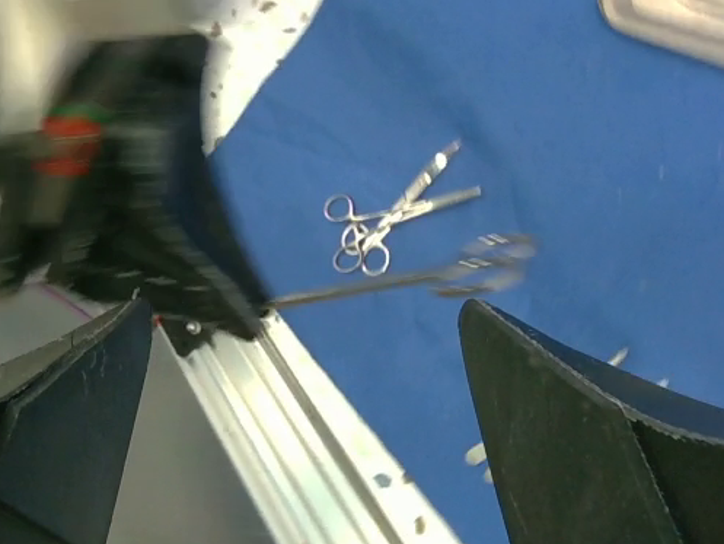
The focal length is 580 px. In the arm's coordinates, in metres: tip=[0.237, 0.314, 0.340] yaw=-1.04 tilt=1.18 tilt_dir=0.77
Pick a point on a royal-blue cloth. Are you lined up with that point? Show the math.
Royal-blue cloth: at (614, 146)
Going straight down, the gripper lands at: (525, 359)
Gap right in the image ≈ 0.077 m
Gap up in the image ≈ 0.151 m
Image right, in the arm's axes = (cos(yaw), sin(yaw)) = (cos(-1.04), sin(-1.04)) = (0.506, -0.862)
Image up, in the arm's axes = (-sin(yaw), cos(yaw)) = (0.862, 0.506)
Move = gap right · image right + gap up · image up = 0.077 · (0.506, -0.862) + 0.151 · (0.862, 0.506) = (0.169, 0.010) m
New position = tip + move = (0.237, 0.314) + (0.169, 0.010) = (0.406, 0.324) m
Distance to move = √(0.169² + 0.010²) = 0.169 m
Lined up (within 0.02 m)? 0.169 ≥ 0.02, so no
